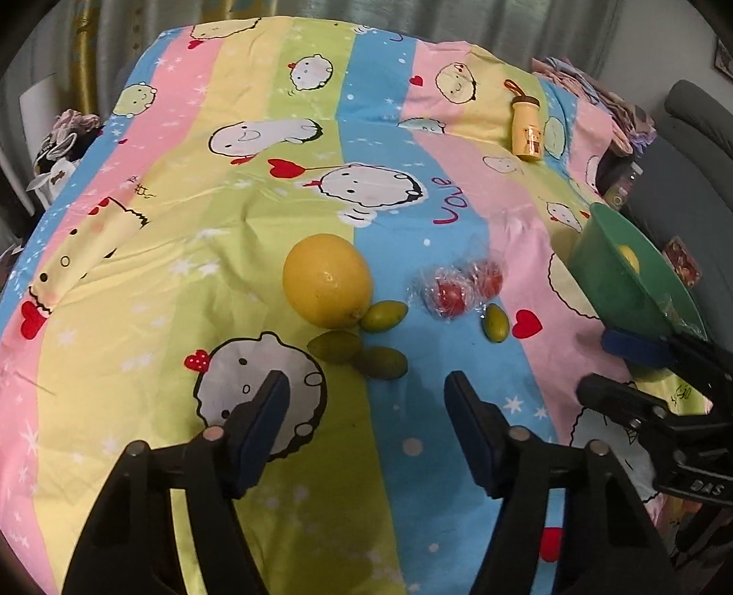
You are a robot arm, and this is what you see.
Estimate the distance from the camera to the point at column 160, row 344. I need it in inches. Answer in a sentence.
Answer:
The distance between the camera and the point at column 160, row 344 comes out to 5.1 inches.
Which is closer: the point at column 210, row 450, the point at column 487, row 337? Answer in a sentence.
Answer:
Of the point at column 210, row 450 and the point at column 487, row 337, the lower depth value goes to the point at column 210, row 450.
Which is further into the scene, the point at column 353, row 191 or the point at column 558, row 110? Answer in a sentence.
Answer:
Between the point at column 558, row 110 and the point at column 353, row 191, the one that lies farther from the camera is the point at column 558, row 110.
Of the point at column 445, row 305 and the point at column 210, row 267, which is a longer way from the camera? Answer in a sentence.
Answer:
As for the point at column 445, row 305 and the point at column 210, row 267, the farther away is the point at column 445, row 305.
